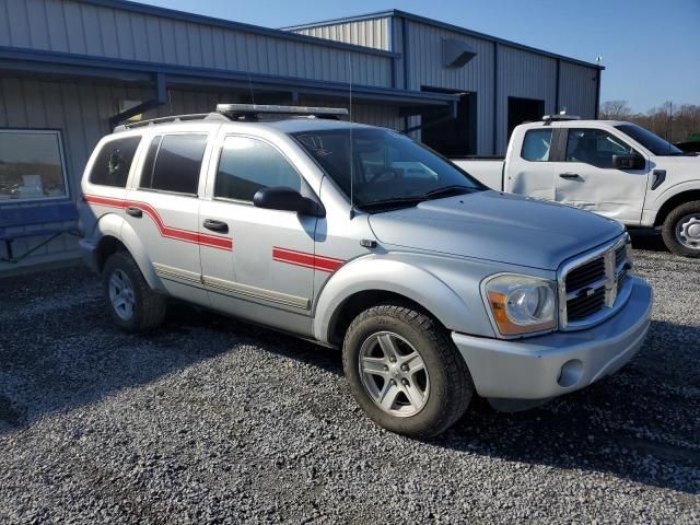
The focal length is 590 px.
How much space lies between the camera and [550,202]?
4.24m

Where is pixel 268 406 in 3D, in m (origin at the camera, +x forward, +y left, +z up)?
(3.97, 0.54, -0.96)

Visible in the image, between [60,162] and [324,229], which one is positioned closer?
[324,229]

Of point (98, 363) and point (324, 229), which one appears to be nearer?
point (324, 229)

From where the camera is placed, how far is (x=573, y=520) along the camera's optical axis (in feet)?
8.91

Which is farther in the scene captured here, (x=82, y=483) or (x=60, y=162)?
(x=60, y=162)

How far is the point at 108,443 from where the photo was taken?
3.55 metres

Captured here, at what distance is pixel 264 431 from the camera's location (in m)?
3.63

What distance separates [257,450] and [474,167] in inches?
280

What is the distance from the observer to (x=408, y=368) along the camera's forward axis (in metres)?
3.40

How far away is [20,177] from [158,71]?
8.52 feet

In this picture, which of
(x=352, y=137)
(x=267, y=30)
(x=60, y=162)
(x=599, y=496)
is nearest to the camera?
(x=599, y=496)

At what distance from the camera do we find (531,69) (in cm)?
2294

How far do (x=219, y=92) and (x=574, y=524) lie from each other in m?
9.81

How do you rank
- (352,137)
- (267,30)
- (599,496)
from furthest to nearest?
(267,30), (352,137), (599,496)

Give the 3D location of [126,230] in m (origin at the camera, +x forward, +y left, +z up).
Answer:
(5.21, 1.96, 0.28)

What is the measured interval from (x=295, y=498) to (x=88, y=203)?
3946mm

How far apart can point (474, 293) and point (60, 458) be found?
2.51 metres

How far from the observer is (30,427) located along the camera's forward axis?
12.5 feet

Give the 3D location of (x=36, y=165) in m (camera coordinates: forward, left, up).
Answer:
(8.94, 4.71, 1.45)

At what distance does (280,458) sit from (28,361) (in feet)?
9.38

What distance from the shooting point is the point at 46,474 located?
3.25 m

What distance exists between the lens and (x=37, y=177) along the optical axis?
8.99 m
